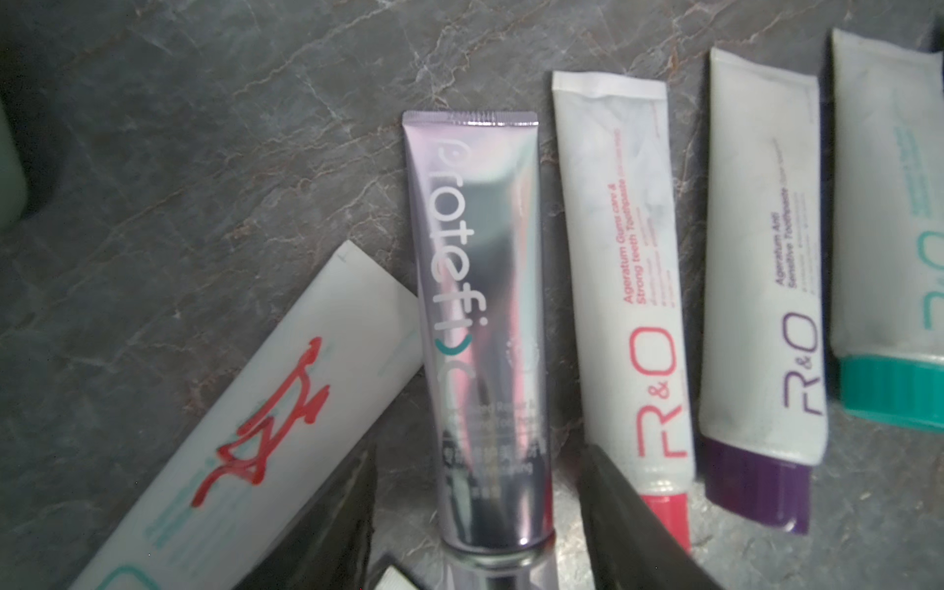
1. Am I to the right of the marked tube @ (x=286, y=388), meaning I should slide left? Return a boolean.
True
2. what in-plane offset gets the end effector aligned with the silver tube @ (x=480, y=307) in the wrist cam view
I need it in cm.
0.2 centimeters to the right, then 3.7 centimeters up.
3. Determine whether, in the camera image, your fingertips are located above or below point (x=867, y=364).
Below.
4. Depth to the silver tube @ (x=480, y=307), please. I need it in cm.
~10.2 centimeters.
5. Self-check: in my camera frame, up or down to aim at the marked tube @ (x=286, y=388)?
Up.
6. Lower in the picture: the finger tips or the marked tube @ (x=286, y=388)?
The finger tips.
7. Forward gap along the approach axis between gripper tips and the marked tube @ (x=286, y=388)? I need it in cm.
~1.7 centimeters.
